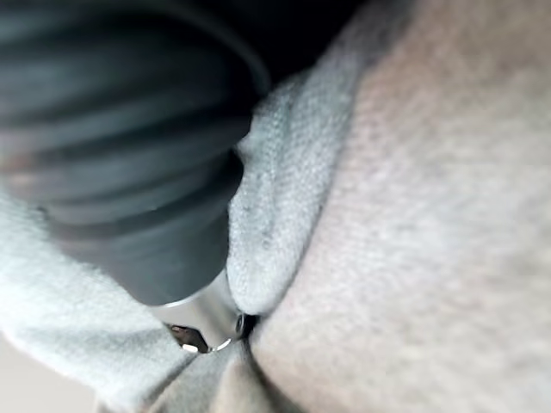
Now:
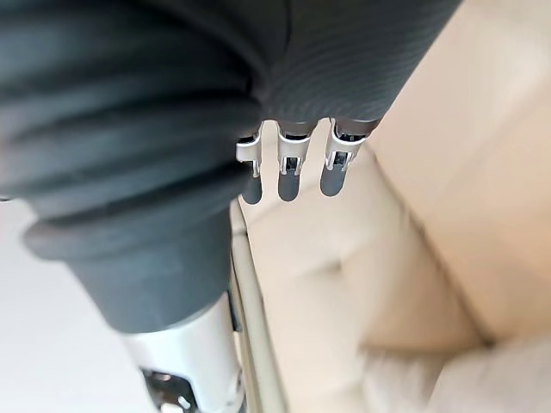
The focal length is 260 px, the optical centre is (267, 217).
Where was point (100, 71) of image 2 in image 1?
on the gripper
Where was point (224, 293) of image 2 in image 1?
on the gripper
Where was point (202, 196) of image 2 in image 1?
on the gripper
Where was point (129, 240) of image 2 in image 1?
on the gripper
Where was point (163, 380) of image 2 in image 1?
on the gripper
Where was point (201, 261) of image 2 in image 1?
on the gripper
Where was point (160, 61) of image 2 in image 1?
on the gripper
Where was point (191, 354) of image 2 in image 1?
on the gripper
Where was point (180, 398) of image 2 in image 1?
on the gripper
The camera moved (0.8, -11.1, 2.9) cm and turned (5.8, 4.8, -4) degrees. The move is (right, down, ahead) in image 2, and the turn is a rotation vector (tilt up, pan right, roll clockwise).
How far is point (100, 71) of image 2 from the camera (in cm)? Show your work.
Match in image 1: it moves with the camera, so can't triangulate
Estimated depth ≈ 3.4 cm
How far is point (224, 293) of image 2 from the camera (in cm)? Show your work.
Match in image 1: it moves with the camera, so can't triangulate
Estimated depth ≈ 7.1 cm
